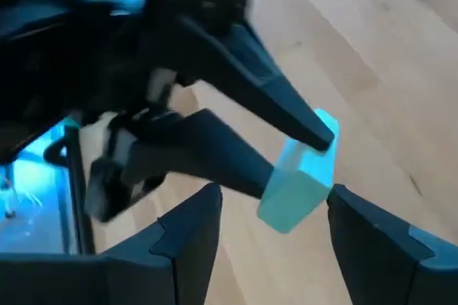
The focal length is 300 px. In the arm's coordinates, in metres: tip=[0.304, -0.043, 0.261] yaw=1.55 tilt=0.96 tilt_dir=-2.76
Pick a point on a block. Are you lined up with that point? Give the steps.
Block: pixel (298, 186)
Where the gripper would land if it went straight down: (288, 208)
Offset right in the image ≈ 0.007 m
Offset up in the image ≈ 0.006 m
Image right, in the arm's axes = (cos(yaw), sin(yaw)) = (cos(1.55), sin(1.55)) = (0.021, 1.000)
Image up, in the arm's axes = (-sin(yaw), cos(yaw)) = (-1.000, 0.021)
Move = offset right · image right + offset up · image up = 0.007 · (0.021, 1.000) + 0.006 · (-1.000, 0.021) = (-0.006, 0.007) m
Target = tip + move = (0.304, -0.043) + (-0.006, 0.007) = (0.298, -0.036) m
Distance to move = √((-0.006)² + 0.007²) = 0.009 m
Lined up (within 0.02 m)? 0.009 < 0.02, so yes
